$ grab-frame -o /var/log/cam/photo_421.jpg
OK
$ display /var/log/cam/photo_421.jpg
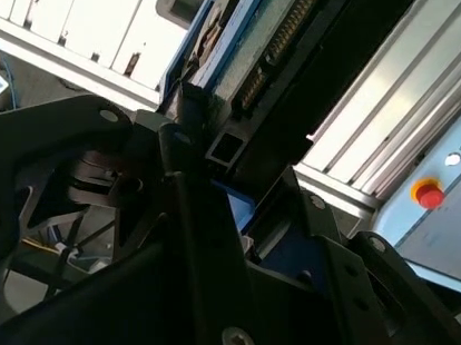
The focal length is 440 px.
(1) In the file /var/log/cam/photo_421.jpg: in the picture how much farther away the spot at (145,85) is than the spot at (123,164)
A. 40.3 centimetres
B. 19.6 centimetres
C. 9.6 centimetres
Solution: A. 40.3 centimetres
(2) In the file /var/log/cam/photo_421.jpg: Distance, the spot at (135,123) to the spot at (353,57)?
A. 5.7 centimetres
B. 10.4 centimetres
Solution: A. 5.7 centimetres
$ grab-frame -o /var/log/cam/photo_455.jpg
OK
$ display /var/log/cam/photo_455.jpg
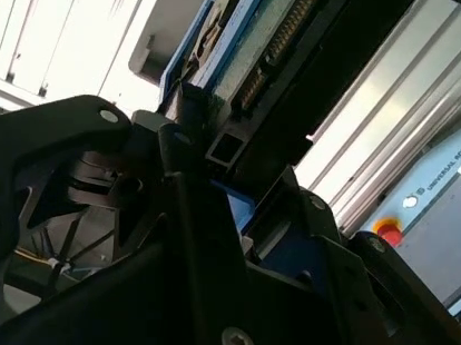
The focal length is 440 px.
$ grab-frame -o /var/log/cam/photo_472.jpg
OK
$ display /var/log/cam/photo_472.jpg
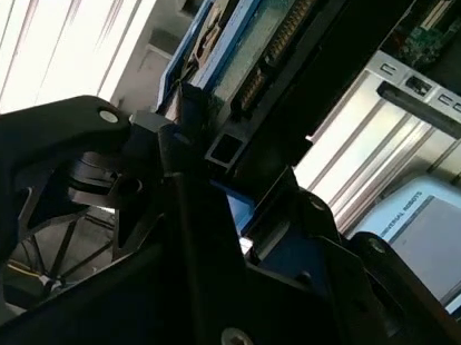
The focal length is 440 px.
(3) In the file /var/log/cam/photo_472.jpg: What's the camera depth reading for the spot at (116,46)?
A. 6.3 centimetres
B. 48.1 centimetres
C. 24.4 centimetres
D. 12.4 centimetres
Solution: B. 48.1 centimetres
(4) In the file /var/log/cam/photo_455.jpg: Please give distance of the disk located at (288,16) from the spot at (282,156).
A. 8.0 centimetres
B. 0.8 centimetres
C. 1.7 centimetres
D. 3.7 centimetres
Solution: D. 3.7 centimetres
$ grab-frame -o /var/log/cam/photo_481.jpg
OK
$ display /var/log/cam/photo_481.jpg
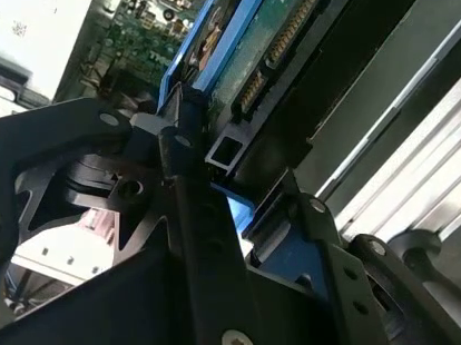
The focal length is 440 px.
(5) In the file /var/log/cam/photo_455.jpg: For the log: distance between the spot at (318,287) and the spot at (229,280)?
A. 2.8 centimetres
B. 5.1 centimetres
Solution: A. 2.8 centimetres
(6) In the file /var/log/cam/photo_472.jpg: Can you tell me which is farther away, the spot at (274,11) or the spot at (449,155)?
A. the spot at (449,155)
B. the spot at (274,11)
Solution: A. the spot at (449,155)
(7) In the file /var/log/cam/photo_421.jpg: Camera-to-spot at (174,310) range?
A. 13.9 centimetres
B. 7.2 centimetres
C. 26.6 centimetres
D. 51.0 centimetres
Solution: B. 7.2 centimetres
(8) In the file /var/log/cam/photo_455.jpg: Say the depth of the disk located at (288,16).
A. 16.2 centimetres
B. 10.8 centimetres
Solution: B. 10.8 centimetres
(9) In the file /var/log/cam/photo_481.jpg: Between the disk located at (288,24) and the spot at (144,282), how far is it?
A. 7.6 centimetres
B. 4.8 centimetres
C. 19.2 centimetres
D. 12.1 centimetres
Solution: A. 7.6 centimetres
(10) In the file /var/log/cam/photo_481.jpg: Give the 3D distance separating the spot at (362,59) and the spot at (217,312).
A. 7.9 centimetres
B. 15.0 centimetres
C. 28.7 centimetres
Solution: A. 7.9 centimetres
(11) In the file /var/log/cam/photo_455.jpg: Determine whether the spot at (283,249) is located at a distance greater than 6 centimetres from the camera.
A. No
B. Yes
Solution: B. Yes
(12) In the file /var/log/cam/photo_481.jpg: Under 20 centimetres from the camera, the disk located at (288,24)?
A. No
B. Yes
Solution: B. Yes
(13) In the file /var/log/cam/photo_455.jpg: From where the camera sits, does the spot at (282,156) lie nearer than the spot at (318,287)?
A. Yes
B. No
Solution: B. No
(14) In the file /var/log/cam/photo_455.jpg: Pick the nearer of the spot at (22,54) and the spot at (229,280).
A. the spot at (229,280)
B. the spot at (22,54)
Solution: A. the spot at (229,280)
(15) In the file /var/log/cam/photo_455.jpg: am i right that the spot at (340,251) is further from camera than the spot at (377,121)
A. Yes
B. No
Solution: B. No
